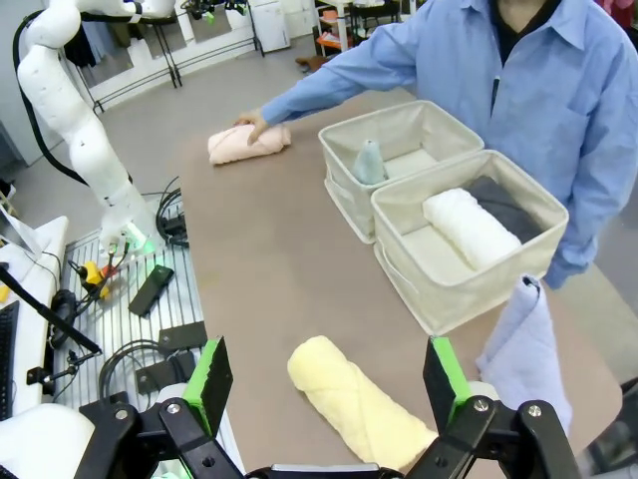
In terms of depth, which comes first from the camera: the yellow towel roll or the point at column 231, row 149?
the yellow towel roll

If you stretched a string from the point at column 85, row 125 straight to the point at column 403, row 32, how long would it be?
roughly 765 millimetres

Depth of the point at column 398, row 96 from the viewer?
roughly 2757 millimetres

